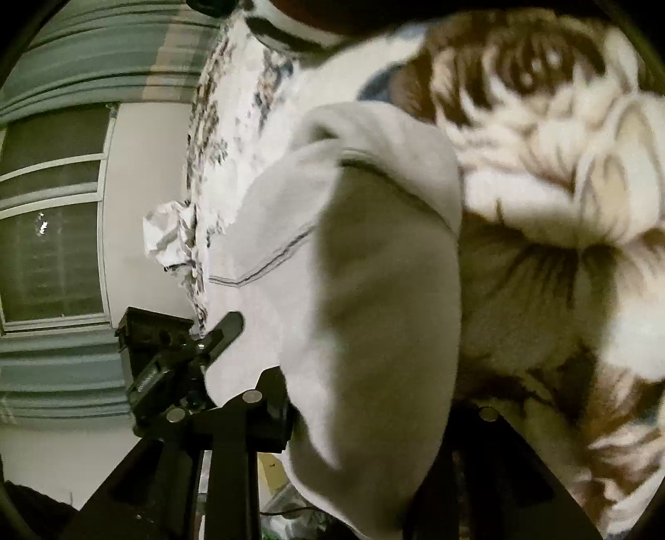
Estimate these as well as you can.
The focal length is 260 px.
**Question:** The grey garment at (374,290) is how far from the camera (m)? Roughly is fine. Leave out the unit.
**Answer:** 0.08

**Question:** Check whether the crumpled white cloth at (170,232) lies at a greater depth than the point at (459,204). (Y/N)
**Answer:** Y.

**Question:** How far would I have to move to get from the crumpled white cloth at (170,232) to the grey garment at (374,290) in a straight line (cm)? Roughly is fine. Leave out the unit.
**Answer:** 94

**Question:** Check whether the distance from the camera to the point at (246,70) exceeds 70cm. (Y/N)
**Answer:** N.

